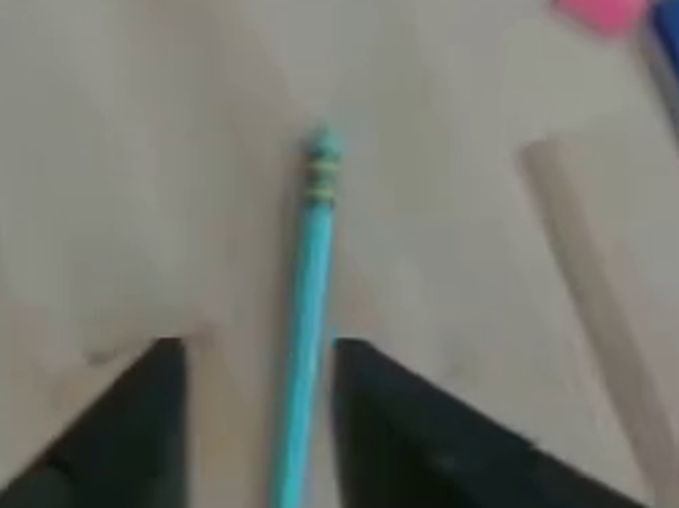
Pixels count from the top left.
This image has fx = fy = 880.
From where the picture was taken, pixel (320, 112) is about 23 cm away.
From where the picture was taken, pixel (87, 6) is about 22 cm away.
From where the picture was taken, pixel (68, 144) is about 21 cm away.
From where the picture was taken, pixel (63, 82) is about 21 cm away.
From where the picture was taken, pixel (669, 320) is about 24 cm away.
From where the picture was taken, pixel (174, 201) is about 22 cm away.
